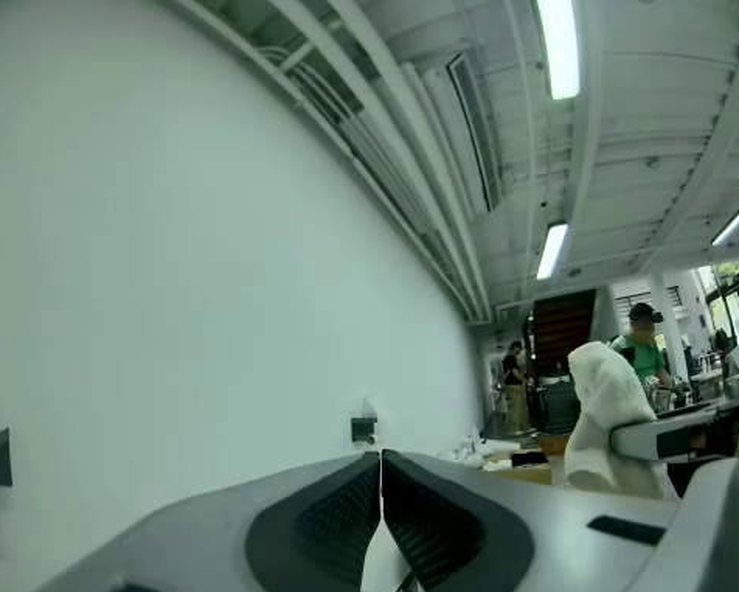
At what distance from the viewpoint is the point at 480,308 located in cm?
378.9

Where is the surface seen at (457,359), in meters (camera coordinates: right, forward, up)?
(1.123, 2.808, -0.791)

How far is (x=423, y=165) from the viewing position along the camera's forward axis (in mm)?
1456

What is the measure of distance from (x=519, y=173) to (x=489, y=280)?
2048mm

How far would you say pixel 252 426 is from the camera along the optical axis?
1.683 feet

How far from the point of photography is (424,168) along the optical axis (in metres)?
1.48

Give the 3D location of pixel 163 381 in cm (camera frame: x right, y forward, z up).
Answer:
(-43.1, 37.6, -16.0)

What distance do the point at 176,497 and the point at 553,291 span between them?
190.89 inches

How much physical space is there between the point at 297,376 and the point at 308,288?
324 mm

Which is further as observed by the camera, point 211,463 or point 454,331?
point 454,331

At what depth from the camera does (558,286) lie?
3.36 meters

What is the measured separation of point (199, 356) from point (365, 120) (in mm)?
1372

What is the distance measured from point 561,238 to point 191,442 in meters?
2.92

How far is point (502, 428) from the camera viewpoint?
3.83 meters

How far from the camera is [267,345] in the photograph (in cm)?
63.8

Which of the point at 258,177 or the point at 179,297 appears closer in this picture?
the point at 179,297

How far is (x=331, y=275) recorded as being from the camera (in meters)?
1.00

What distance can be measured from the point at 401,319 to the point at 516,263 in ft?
8.22

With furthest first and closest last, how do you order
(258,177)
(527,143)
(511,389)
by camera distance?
1. (511,389)
2. (527,143)
3. (258,177)

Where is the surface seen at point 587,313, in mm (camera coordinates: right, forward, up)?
(4301, 3664, -166)

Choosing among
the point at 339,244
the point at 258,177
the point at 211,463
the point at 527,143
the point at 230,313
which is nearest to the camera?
the point at 211,463

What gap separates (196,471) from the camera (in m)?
0.35
